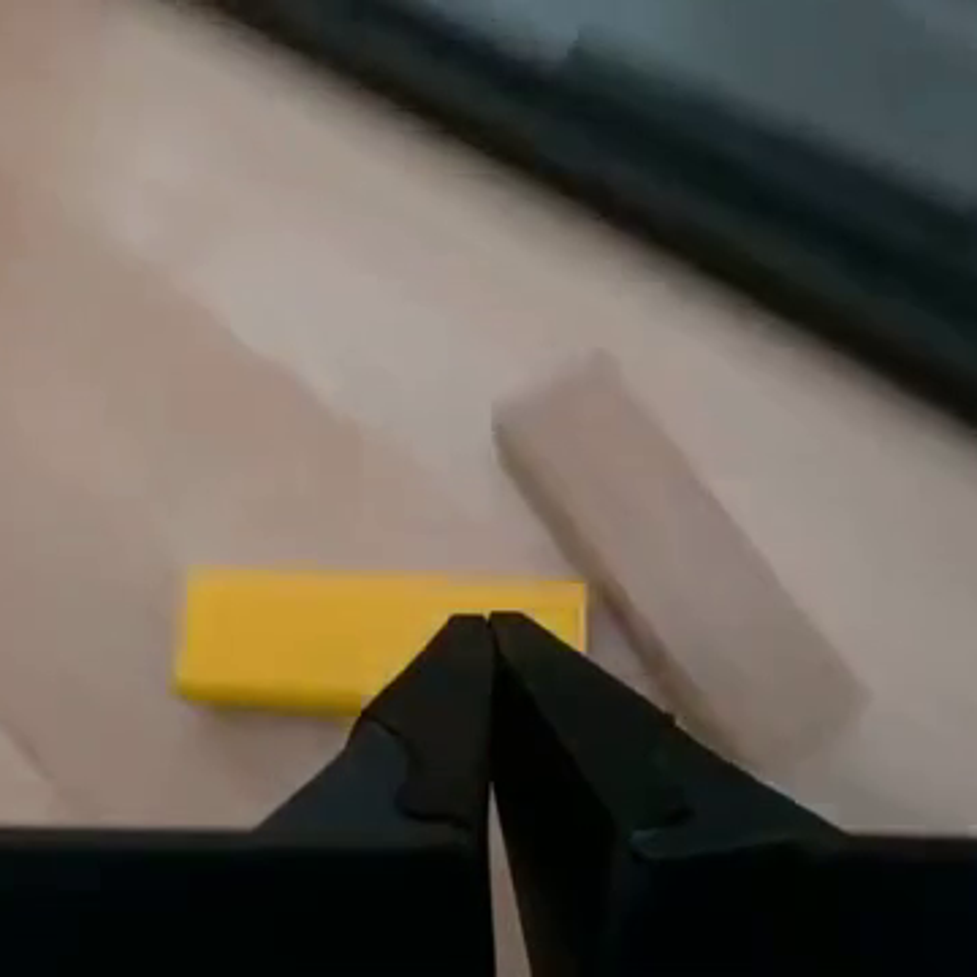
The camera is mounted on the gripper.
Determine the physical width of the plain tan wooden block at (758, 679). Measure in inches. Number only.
1.0
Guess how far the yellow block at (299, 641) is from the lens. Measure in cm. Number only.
16.1
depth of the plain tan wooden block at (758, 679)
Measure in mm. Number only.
143
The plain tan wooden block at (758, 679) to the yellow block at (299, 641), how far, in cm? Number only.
7.9
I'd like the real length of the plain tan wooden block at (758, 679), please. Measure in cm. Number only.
7.6
